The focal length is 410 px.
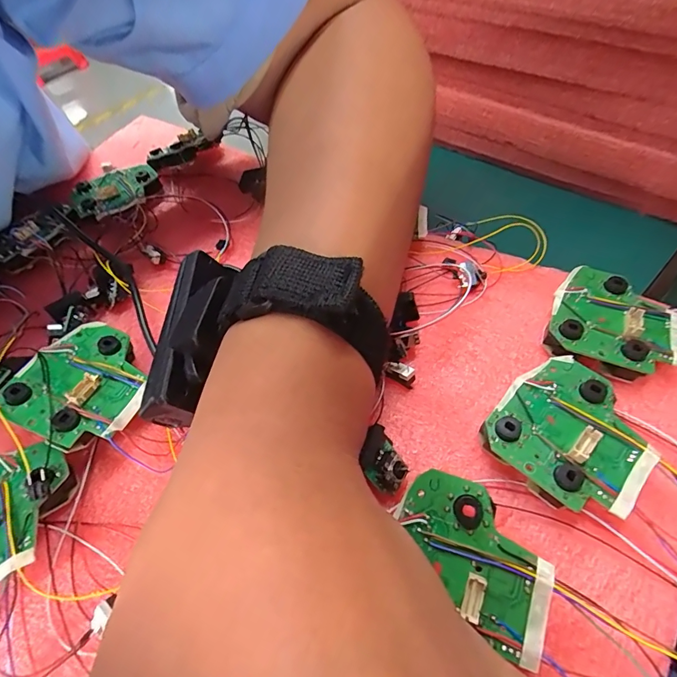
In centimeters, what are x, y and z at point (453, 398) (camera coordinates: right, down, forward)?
(5.0, 2.6, 17.9)

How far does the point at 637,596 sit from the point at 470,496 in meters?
0.063

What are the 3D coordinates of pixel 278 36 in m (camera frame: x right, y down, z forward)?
(-0.028, -0.141, 0.195)

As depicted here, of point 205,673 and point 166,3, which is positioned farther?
point 166,3

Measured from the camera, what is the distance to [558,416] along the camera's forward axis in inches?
6.26

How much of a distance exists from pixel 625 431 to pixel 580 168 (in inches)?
9.18

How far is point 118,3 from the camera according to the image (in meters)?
0.174

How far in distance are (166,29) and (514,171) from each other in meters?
0.284

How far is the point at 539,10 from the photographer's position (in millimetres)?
246

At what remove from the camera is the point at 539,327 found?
195 millimetres

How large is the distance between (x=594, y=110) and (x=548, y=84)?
0.126 feet

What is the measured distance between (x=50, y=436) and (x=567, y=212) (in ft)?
1.295

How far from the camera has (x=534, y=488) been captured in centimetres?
15.4

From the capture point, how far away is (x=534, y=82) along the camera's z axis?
0.979 feet

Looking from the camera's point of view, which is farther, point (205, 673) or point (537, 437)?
point (537, 437)

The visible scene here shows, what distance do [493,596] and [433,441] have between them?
57 millimetres

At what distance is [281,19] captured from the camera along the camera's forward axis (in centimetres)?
18.7

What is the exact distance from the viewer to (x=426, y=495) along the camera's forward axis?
0.144m

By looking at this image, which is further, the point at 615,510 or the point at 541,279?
the point at 541,279

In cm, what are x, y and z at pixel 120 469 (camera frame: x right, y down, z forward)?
(-9.2, 5.5, 17.3)

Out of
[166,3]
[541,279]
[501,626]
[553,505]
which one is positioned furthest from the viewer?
[541,279]

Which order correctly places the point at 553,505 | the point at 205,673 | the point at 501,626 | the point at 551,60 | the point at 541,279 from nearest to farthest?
the point at 205,673, the point at 501,626, the point at 553,505, the point at 541,279, the point at 551,60

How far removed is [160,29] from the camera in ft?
0.591
